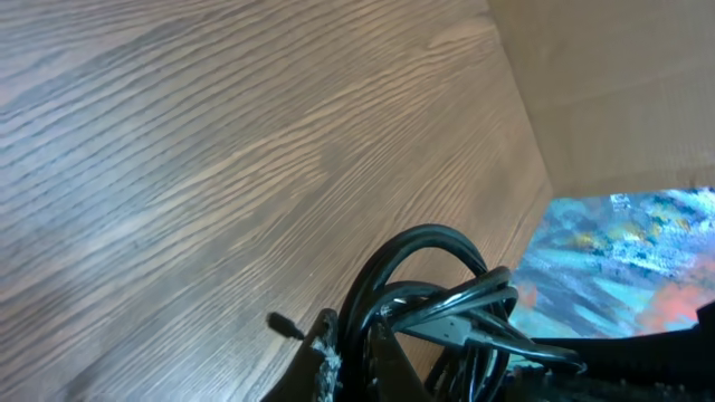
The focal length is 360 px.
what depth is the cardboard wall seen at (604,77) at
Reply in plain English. 64.7 centimetres, roughly.
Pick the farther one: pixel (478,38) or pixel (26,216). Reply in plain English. Pixel (478,38), I'd say.
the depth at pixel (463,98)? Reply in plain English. About 60.2 centimetres.
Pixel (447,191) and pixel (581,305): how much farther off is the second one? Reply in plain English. My estimate is 42.2 centimetres.
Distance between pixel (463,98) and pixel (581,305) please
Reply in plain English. 72.1 centimetres
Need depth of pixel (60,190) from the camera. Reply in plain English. About 24.5 centimetres from the camera.
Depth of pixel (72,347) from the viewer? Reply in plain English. 24.1 centimetres, roughly.
